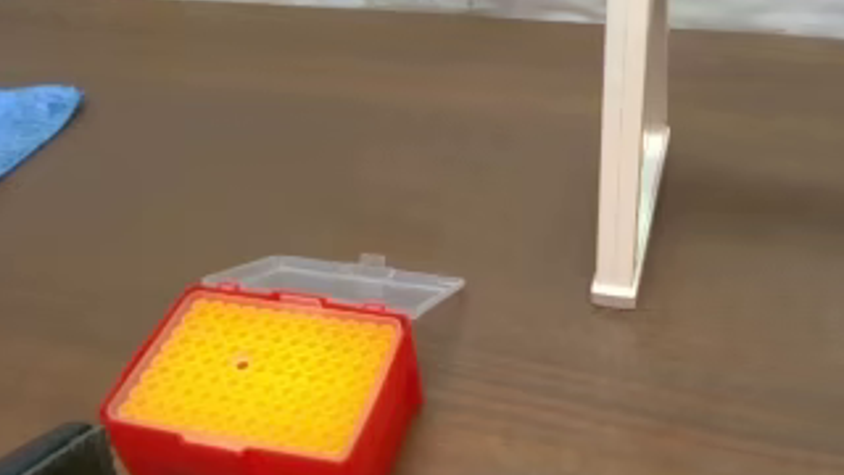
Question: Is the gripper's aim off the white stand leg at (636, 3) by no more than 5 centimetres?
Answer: no

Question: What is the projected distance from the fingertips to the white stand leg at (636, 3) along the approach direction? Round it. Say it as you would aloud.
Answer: thirty-four centimetres

